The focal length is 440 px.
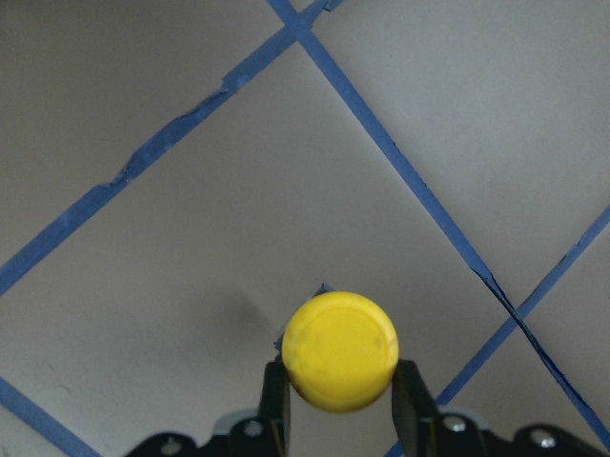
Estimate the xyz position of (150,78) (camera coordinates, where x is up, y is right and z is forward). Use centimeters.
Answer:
(7.5, -7.7, 21.9)

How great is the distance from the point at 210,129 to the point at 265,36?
2.25 inches

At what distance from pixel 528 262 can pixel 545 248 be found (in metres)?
0.02

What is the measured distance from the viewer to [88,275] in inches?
8.70

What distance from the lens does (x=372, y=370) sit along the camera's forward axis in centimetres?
14.5

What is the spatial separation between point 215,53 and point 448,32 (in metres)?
0.14

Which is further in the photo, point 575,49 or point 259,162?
point 575,49

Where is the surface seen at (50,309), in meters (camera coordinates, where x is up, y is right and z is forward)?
(-0.039, -0.126, 0.217)

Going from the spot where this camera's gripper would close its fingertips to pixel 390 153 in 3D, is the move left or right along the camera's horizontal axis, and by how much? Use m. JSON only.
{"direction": "right", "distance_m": 0.037}

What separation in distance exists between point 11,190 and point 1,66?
57 millimetres

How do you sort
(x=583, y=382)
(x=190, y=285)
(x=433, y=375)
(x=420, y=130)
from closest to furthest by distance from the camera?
(x=190, y=285) → (x=420, y=130) → (x=433, y=375) → (x=583, y=382)

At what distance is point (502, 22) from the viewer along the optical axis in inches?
10.75

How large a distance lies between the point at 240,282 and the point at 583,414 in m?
0.28

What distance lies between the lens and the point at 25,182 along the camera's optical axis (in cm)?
20.8

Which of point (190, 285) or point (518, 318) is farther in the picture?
point (518, 318)

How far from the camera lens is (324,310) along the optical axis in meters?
0.15

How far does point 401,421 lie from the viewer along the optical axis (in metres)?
0.14

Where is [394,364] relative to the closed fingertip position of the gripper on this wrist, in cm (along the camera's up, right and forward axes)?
(1.3, 1.7, -1.3)

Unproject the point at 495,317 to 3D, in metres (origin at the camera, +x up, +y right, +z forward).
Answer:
(-0.059, 0.126, 0.296)

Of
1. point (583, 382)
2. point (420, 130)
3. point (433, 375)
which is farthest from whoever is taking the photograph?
point (583, 382)

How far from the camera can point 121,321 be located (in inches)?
8.98

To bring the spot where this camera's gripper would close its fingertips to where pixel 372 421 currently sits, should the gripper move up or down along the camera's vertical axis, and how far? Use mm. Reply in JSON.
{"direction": "down", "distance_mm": 62}

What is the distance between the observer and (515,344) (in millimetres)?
303

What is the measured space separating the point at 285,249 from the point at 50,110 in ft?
0.44

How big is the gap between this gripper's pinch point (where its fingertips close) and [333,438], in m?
0.13

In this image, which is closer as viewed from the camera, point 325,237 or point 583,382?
point 325,237

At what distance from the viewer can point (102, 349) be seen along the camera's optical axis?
0.23m
